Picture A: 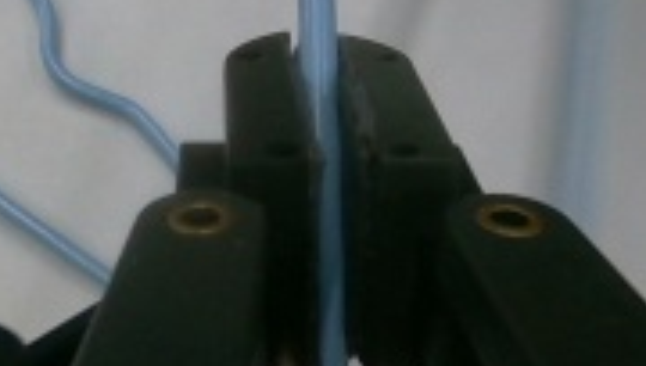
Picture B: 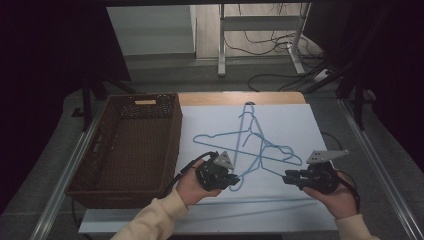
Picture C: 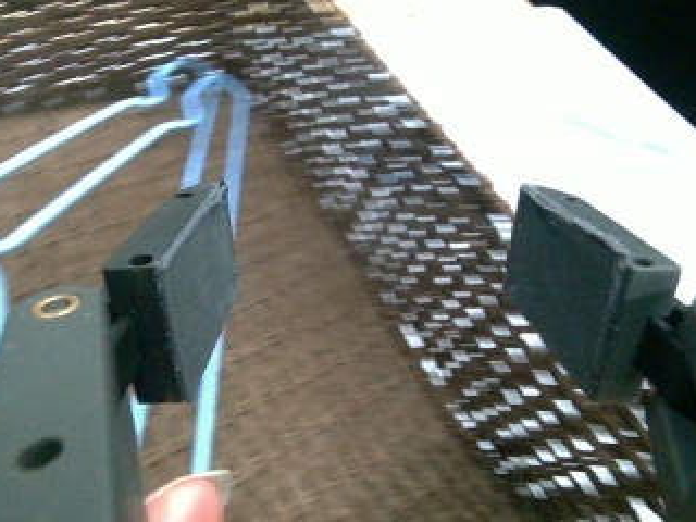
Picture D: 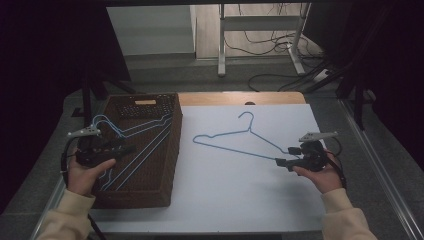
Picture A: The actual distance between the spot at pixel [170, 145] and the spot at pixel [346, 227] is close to 4.4 in.
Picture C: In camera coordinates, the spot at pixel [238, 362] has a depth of 9.5 in.
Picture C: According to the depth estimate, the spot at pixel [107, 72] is 12.1 in from the camera.
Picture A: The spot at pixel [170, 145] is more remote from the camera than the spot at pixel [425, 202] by 4.4 in.
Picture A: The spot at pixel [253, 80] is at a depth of 4.3 in.
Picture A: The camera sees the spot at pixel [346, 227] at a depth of 3.8 in.
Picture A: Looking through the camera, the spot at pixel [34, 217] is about 7.5 in away.
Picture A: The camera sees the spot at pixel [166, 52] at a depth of 8.3 in.
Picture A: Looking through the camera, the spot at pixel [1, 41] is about 8.0 in away.
